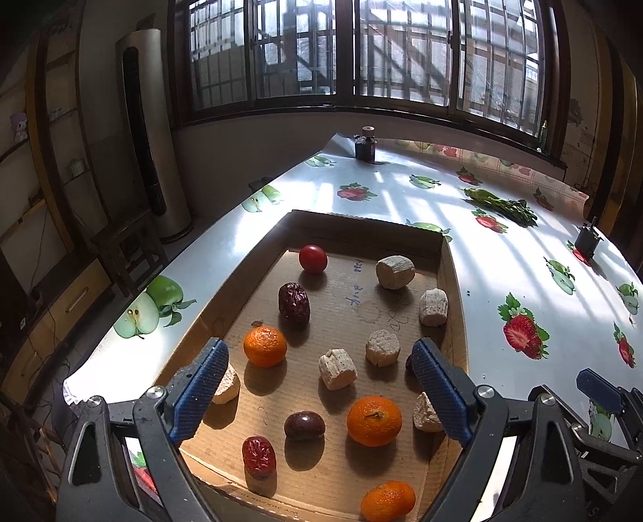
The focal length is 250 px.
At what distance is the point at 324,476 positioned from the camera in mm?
122

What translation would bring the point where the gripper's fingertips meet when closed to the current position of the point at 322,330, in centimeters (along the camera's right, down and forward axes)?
(0.2, 1.9, 8.5)

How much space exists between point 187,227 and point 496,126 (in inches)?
89.80

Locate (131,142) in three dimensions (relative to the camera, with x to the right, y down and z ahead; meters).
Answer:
(-1.316, -0.891, 1.166)

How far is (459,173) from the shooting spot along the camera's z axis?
58.4 cm

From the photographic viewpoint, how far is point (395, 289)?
0.253 meters

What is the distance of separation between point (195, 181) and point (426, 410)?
6.780ft

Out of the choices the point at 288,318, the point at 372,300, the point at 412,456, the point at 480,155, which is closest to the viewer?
the point at 412,456

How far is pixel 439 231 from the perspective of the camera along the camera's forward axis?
350 millimetres

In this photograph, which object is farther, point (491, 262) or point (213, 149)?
point (213, 149)

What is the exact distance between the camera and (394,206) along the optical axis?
410 mm

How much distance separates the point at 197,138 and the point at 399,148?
1.524m

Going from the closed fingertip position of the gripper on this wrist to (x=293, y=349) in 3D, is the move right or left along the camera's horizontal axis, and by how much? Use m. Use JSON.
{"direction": "left", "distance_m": 0.023}

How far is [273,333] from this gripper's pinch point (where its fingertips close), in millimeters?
68

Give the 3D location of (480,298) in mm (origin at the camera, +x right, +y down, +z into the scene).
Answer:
(184, 32, 242)

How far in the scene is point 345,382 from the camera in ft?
0.551

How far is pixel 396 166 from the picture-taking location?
0.608 meters

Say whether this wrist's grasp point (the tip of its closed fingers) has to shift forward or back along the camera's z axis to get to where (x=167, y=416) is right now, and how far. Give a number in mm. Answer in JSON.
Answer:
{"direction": "back", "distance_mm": 74}

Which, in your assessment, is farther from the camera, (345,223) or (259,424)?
(345,223)

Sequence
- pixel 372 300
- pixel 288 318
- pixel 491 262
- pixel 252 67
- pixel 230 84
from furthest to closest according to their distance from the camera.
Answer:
pixel 230 84 > pixel 252 67 > pixel 491 262 > pixel 372 300 > pixel 288 318

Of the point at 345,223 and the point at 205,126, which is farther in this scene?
the point at 205,126

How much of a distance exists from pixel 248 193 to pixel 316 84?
0.882m

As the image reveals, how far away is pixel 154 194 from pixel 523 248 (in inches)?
77.76

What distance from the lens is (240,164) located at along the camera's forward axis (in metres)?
1.510

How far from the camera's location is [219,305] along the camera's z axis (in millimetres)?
209

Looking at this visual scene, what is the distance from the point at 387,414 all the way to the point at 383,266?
5.87 inches

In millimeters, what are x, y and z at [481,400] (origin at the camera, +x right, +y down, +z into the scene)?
(53, 43, 61)
